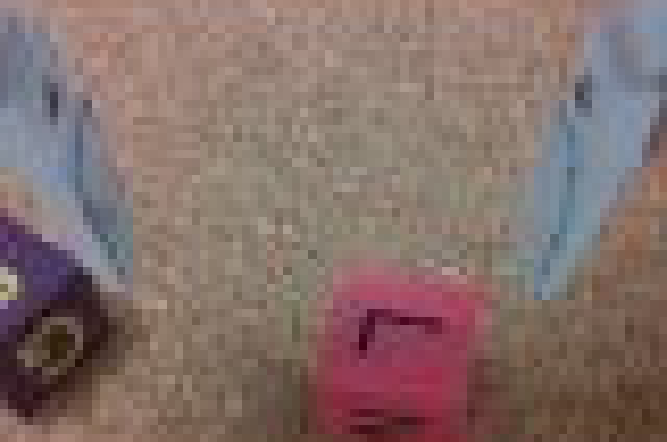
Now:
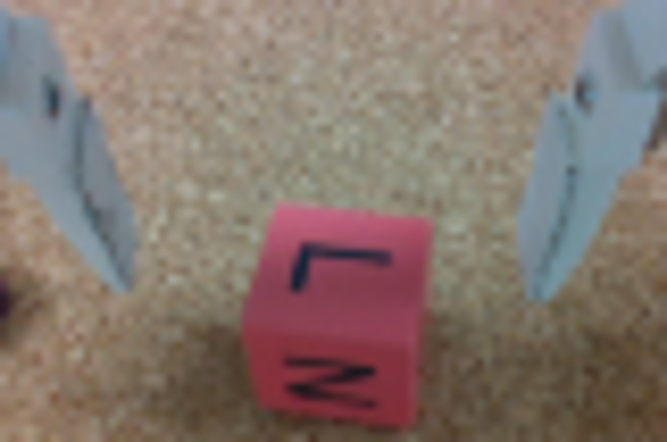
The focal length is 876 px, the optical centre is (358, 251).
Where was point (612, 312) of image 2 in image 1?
[641, 362]
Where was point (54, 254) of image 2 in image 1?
[145, 286]
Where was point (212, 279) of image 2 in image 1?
[285, 313]
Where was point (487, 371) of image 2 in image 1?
[525, 413]
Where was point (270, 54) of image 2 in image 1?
[338, 88]
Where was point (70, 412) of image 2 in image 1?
[165, 435]
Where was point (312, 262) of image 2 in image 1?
[376, 325]
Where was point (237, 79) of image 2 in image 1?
[307, 114]
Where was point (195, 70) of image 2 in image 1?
[269, 104]
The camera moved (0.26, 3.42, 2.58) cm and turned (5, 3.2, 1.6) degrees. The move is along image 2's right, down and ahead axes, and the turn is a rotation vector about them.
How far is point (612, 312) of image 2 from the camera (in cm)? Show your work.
Match in image 1: (641, 362)
Lens distortion: small
With the camera's turn undone = (641, 362) rotated by (-5, -3.2, -1.6) degrees = (596, 431)
Shift in y = 431 - 312 = 119 px
Pixels from centre = 431 - 251 = 180 px
Depth = (focal length × move down - pixels from centre × move ahead) / shift = (876 × 3.42 - 180 × 2.58) / 119 = (2995.92 - 464.4) / 119 = 2531.52 / 119 = 21.3 cm
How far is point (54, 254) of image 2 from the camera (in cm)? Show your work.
Match in image 1: (145, 286)
Lens distortion: small
With the camera's turn undone = (145, 286) rotated by (-5, -3.2, -1.6) degrees = (93, 371)
Shift in y = 371 - 254 = 117 px
Pixels from centre = 371 - 251 = 120 px
Depth = (focal length × move down - pixels from centre × move ahead) / shift = (876 × 3.42 - 120 × 2.58) / 117 = (2995.92 - 309.6) / 117 = 2686.32 / 117 = 23.0 cm
